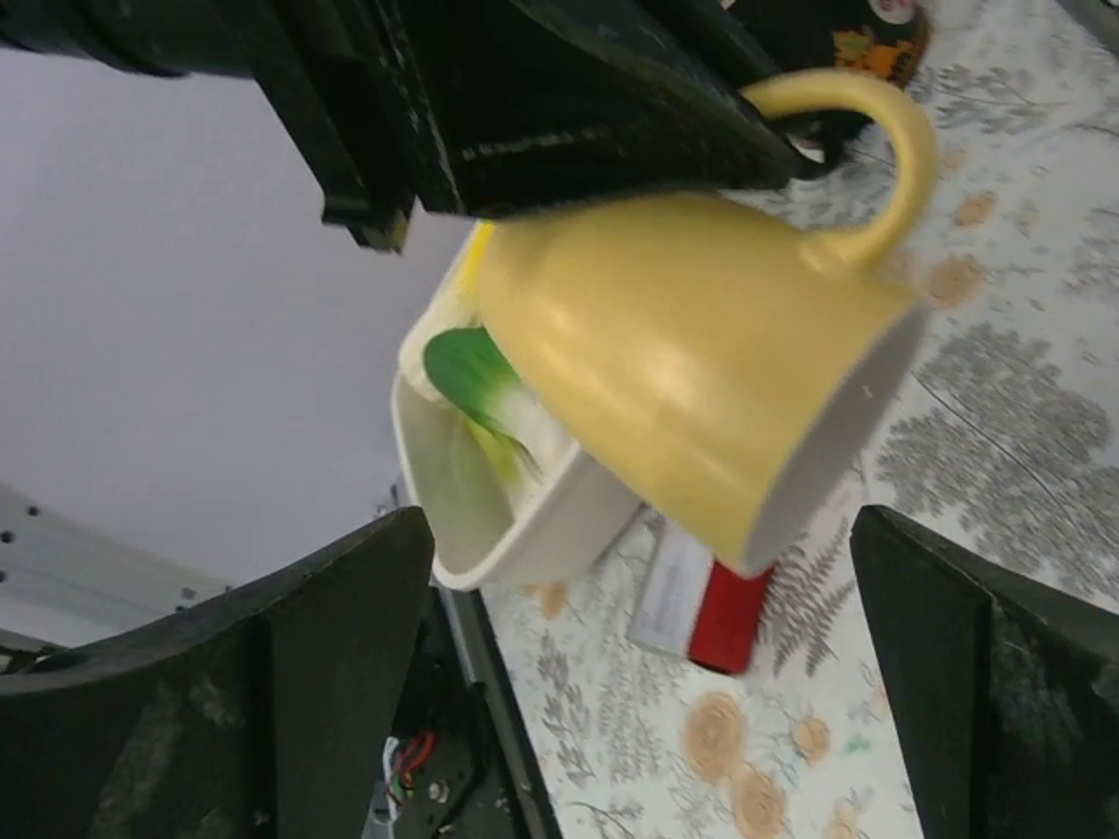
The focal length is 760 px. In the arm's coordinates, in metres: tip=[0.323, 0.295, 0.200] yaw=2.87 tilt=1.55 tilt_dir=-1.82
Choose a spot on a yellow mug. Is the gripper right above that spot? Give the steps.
Yellow mug: pixel (707, 332)
Going straight down, the gripper lands at: (1062, 719)
Gap right in the image ≈ 0.018 m, after correcting for the viewing angle (in raw pixels, the point is left of the landing spot)
Gap up in the image ≈ 0.040 m
Image right, in the arm's axes = (cos(yaw), sin(yaw)) = (cos(2.87), sin(2.87)) = (-0.963, 0.268)
Image up, in the arm's axes = (-sin(yaw), cos(yaw)) = (-0.268, -0.963)
Move = gap right × image right + gap up × image up = 0.018 × (-0.963, 0.268) + 0.040 × (-0.268, -0.963) = (-0.028, -0.034) m
Target = tip + move = (0.323, 0.295) + (-0.028, -0.034) = (0.295, 0.261) m
Length of the move = √((-0.028)² + (-0.034)²) = 0.044 m
Lined up (within 0.02 m)? 0.044 ≥ 0.02, so no
